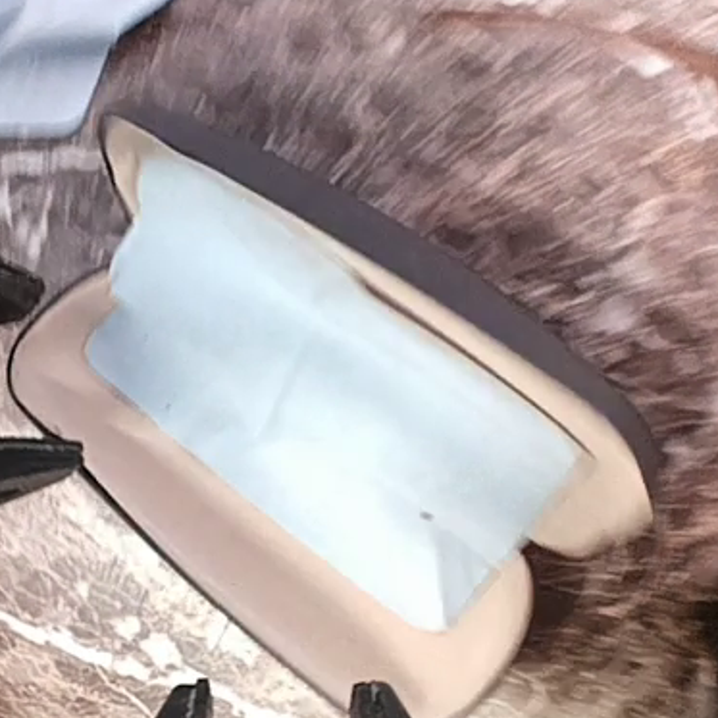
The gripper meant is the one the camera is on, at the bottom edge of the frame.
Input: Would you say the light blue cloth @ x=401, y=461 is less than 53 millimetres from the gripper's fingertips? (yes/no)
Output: no
